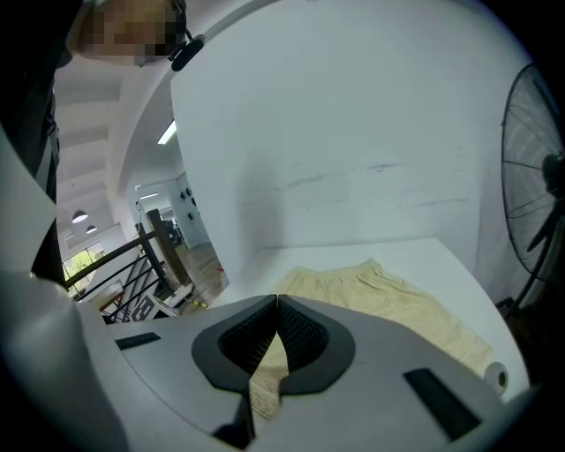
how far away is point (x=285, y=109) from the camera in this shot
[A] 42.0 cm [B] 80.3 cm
[A] 42.0 cm
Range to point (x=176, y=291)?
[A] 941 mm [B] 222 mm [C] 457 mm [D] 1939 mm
[D] 1939 mm
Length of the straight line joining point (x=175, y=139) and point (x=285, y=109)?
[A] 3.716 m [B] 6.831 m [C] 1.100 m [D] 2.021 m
[A] 3.716 m
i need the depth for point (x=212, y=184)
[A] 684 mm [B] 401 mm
[A] 684 mm
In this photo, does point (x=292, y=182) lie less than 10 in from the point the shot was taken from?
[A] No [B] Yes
[A] No
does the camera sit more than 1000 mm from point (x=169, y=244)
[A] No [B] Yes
[B] Yes
